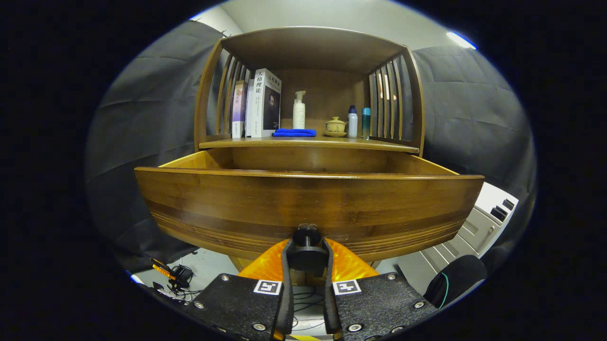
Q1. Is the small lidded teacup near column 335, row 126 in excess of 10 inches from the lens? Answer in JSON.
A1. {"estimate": true}

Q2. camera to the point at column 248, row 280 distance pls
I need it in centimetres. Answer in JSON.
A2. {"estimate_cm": 6.6}

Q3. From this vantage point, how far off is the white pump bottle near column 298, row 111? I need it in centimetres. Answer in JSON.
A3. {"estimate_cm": 50.2}

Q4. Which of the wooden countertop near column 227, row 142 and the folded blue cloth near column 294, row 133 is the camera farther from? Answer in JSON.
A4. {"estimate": "folded blue cloth"}

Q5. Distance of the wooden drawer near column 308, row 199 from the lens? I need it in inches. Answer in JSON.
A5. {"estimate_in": 5.5}

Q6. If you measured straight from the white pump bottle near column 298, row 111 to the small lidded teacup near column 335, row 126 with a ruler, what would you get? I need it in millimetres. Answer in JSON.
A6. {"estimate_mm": 144}

